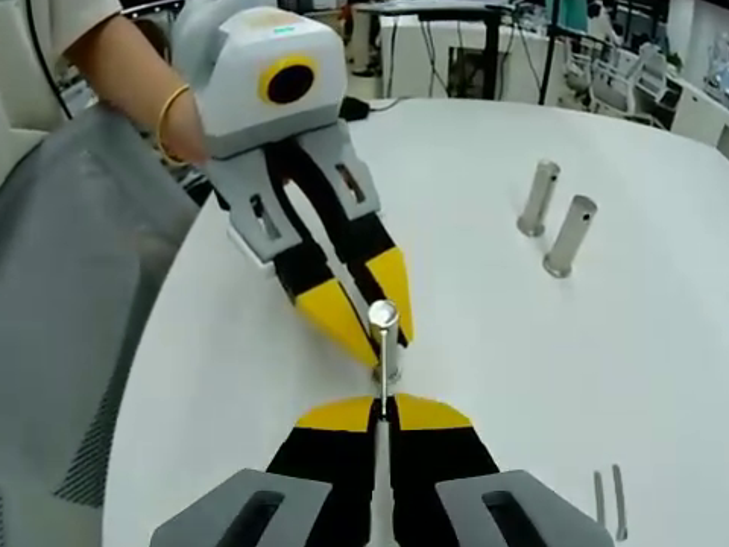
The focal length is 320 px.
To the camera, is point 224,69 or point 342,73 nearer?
point 224,69

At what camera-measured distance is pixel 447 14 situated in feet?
1.367

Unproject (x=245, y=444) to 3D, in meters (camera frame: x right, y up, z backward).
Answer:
(-0.068, -0.098, -0.157)

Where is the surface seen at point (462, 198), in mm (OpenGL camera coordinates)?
(92, 70, -289)

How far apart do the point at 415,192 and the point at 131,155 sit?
11.27 inches

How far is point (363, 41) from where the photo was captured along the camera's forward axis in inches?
114.86

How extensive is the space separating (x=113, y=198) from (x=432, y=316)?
0.958 feet

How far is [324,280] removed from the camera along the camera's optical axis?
0.146 m

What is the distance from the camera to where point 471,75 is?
1850 mm

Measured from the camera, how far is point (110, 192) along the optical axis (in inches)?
8.64

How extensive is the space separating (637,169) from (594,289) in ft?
0.968

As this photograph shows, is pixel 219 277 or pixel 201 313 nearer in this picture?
pixel 201 313

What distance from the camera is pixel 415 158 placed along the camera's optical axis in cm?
34.2

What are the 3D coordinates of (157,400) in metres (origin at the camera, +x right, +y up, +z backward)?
(-0.140, -0.087, -0.172)

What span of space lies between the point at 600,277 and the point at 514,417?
145mm

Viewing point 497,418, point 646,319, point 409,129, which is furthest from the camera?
point 409,129

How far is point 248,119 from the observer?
127mm

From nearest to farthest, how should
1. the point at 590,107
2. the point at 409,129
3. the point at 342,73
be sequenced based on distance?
the point at 342,73 < the point at 409,129 < the point at 590,107

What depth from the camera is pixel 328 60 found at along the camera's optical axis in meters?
0.118

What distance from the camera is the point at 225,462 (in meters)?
0.149

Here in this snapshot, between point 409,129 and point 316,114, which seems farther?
point 409,129

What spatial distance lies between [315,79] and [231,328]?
6.58 inches

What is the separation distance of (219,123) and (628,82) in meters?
2.419
